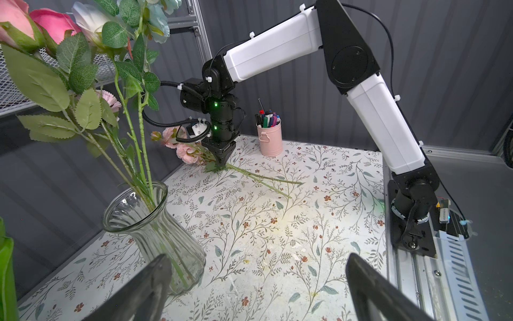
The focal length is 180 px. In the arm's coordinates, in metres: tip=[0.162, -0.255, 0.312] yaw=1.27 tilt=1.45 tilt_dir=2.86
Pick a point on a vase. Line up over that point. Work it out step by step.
Vase: at (159, 234)
Spot straight below the gripper: below the image
Error right in the image ≈ -0.187 m
Error up in the image ≈ 0.130 m
Image right, in the arm's axes = (cos(yaw), sin(yaw)) = (cos(1.27), sin(1.27)) = (0.296, 0.955)
Image up, in the arm's axes = (-sin(yaw), cos(yaw)) = (-0.955, 0.296)
Move = error right × image right + error up × image up = -0.187 × (0.296, 0.955) + 0.130 × (-0.955, 0.296) = (-0.180, -0.140) m
New position = tip + move = (0.162, -0.255) + (-0.180, -0.140) = (-0.018, -0.395) m
Distance to move = √((-0.180)² + (-0.140)²) = 0.228 m
Lined up to begin with (within 0.02 m)? 0.228 ≥ 0.02, so no
